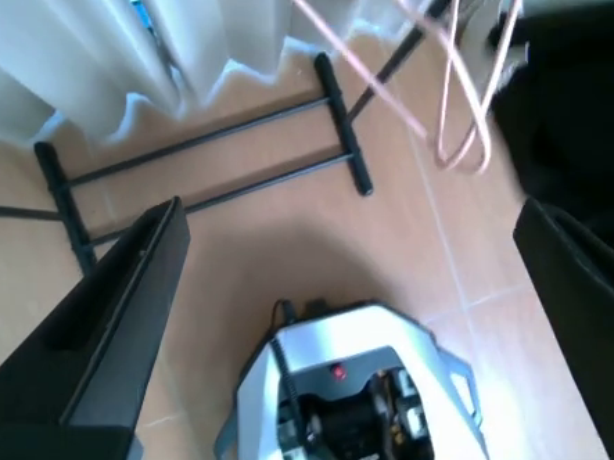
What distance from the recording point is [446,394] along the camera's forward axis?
1.034 m

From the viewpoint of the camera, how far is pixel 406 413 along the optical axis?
105.8 cm

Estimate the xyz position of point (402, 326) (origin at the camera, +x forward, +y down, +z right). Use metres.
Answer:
(1.015, 0.216, 0.215)

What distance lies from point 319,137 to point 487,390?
88.5 centimetres

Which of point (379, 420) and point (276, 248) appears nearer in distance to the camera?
point (379, 420)

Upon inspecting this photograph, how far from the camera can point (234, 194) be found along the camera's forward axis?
123.2 centimetres

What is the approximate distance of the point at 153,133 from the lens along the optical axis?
1.229 metres

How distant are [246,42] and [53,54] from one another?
0.408m

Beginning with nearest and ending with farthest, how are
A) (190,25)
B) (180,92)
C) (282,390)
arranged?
(190,25)
(282,390)
(180,92)

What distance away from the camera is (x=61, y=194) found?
3.841 feet

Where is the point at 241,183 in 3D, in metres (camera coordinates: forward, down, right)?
(1.245, -0.127, -0.177)

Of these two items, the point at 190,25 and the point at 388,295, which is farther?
the point at 388,295

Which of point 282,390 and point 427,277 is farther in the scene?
point 427,277

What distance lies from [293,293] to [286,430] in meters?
0.374

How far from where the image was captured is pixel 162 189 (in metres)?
1.224

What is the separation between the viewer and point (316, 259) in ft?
4.159

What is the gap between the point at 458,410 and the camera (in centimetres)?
103.5

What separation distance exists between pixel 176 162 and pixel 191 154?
0.151 feet

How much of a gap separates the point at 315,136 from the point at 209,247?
1.377ft

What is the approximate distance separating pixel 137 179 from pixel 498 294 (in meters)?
1.069

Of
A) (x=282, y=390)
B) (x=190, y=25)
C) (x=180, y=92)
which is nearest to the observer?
(x=190, y=25)

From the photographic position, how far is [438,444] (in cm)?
103.0

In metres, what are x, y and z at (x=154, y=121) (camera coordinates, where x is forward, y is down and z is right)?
(1.229, -0.292, -0.408)
